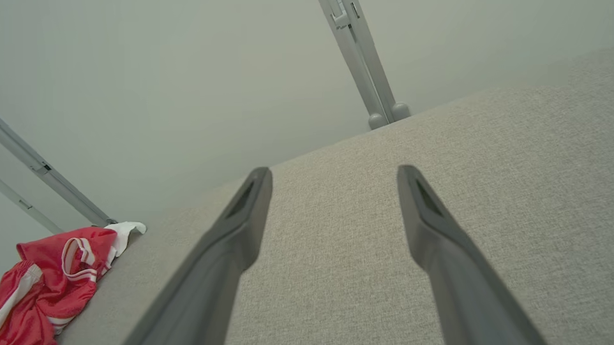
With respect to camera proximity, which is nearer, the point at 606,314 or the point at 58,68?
the point at 606,314

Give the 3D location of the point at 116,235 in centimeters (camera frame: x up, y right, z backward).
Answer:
(-10.4, -31.5, -53.9)

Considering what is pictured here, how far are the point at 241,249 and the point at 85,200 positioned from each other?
114.9 centimetres

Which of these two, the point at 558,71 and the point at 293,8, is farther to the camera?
the point at 293,8

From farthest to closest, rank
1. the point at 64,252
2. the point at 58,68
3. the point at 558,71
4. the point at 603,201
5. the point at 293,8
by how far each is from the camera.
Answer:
the point at 58,68
the point at 293,8
the point at 64,252
the point at 558,71
the point at 603,201

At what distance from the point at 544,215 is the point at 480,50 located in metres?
0.525

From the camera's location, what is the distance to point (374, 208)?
12.64 inches

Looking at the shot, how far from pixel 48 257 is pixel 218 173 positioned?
460 millimetres

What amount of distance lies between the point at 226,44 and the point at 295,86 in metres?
0.174

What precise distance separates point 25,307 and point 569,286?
23.12 inches

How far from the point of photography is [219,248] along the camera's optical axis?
0.080 m

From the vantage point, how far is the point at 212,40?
67.7 cm

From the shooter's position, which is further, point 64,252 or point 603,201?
point 64,252

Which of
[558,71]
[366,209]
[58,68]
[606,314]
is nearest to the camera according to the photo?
[606,314]

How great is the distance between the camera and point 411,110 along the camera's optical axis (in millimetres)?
728

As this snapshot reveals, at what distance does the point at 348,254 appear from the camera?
0.294 metres

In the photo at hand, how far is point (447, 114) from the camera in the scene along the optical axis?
0.401 m

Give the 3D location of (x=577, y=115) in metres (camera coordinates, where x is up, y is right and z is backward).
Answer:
(0.056, 0.266, -0.288)

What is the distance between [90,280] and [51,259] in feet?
0.210

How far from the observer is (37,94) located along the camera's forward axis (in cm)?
80.1

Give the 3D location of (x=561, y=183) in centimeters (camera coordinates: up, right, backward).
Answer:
(-1.0, 20.7, -24.3)

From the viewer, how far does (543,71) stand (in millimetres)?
373

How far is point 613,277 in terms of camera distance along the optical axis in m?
0.185
